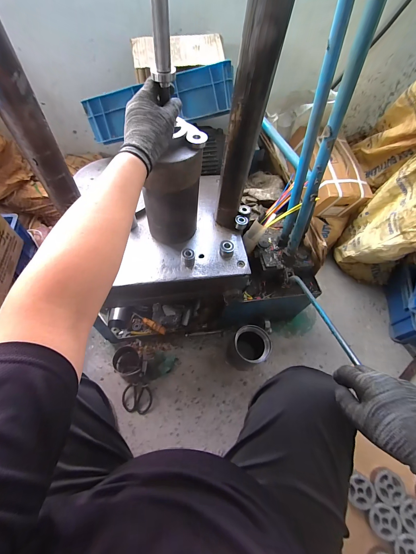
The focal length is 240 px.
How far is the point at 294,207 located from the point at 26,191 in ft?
3.394

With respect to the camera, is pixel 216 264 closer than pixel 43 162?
No

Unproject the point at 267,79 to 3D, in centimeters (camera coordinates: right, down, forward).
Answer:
(9.6, -32.6, 39.0)

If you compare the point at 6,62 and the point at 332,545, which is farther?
the point at 332,545

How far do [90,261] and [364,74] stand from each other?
1.343 m

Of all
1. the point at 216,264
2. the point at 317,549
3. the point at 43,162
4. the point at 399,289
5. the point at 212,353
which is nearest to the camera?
the point at 317,549

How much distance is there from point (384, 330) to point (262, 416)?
88.5cm

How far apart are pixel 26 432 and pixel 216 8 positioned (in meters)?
1.125

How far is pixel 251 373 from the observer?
0.938 metres

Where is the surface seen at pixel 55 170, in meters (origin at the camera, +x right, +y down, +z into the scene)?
(-0.316, -0.220, 0.473)

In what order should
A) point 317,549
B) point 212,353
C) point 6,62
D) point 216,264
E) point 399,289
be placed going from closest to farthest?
point 6,62
point 317,549
point 216,264
point 212,353
point 399,289

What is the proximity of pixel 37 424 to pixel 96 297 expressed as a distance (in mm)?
129

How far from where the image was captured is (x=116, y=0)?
673 mm

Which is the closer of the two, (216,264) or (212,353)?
(216,264)

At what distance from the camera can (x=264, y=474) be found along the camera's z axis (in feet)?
1.411

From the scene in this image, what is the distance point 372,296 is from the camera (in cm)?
116.3

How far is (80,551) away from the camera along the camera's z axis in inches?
7.70

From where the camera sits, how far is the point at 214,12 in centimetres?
73.8

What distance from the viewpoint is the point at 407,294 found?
1.034 metres

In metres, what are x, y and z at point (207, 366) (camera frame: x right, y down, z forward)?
(-0.006, 0.332, 0.926)

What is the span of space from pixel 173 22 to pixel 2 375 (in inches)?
41.51

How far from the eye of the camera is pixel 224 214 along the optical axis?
659 mm

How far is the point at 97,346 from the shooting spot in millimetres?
926
